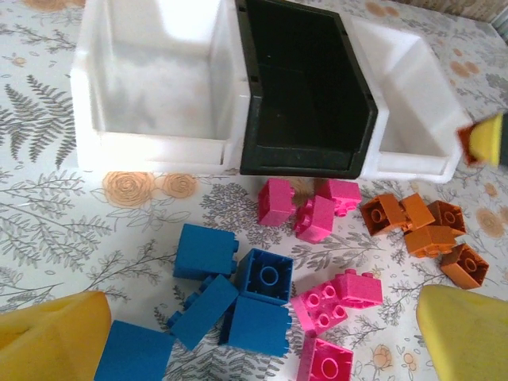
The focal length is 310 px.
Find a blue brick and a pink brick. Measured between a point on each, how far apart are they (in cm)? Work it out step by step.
Blue brick: pixel (205, 252), depth ≈ 21.8 cm
Pink brick: pixel (275, 206), depth ≈ 25.3 cm
Offset across the image ≈ 6.0 cm
Depth offset = 25.3 - 21.8 = 3.5 cm
Distance = √(offset across the image² + depth offset²) = √(6.0² + 3.5²) = 6.9 cm
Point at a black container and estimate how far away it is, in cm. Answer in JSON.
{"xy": [313, 111], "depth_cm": 36.3}
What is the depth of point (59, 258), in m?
0.216
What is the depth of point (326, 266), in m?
0.277
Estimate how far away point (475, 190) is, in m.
0.392
